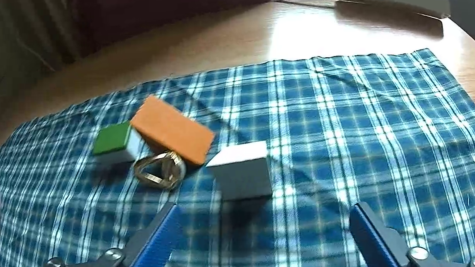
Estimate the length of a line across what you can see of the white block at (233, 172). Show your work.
Physical size ~ 3.0 cm
Edge pixels: (212, 175), (270, 168)
Apparent size = sqrt((270 - 212)**2 + (175 - 168)**2) = 58 px
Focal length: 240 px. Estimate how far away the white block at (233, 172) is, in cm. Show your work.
Depth = focal length * physical size / apparent size = 240 * 3.0 / 58 = 12.4 cm
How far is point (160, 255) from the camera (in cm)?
7.9
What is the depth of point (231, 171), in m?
0.118
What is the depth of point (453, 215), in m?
0.114
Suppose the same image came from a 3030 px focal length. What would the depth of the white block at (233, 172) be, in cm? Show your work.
Depth = focal length * physical size / apparent size = 3030 * 3.0 / 58 = 156.7 cm
